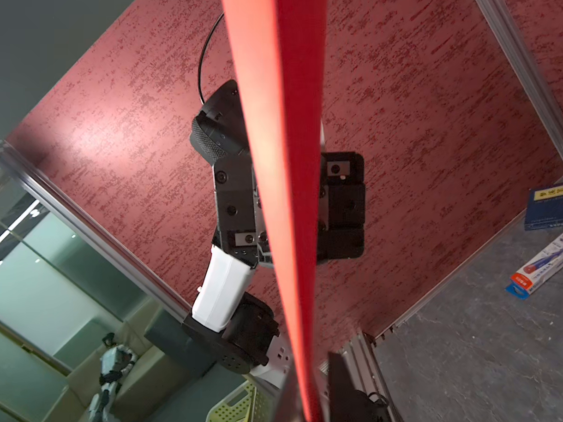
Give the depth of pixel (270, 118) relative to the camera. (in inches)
About 2.1 in.

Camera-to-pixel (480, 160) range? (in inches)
About 29.8 in.

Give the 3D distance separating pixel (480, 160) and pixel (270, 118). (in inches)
About 34.8 in.

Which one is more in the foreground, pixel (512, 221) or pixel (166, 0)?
Pixel (166, 0).

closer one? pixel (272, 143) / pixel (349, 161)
Pixel (272, 143).

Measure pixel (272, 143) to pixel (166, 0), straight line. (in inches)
About 29.3 in.

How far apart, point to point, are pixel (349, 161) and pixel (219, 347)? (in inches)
About 14.0 in.

